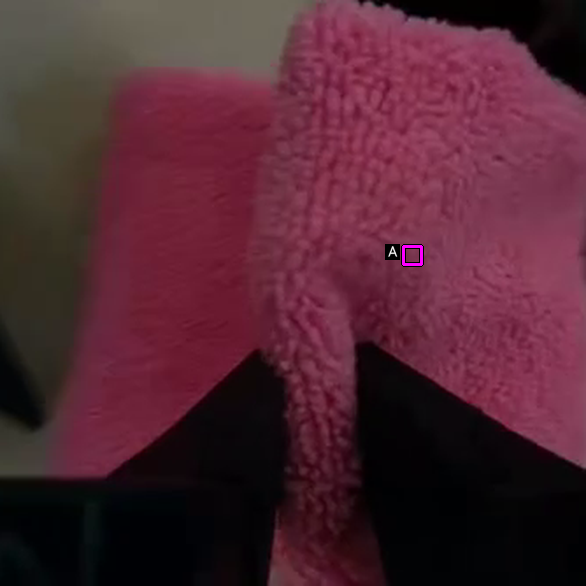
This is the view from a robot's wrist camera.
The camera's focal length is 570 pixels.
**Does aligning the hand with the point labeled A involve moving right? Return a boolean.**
true

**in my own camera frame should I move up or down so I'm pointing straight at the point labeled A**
up

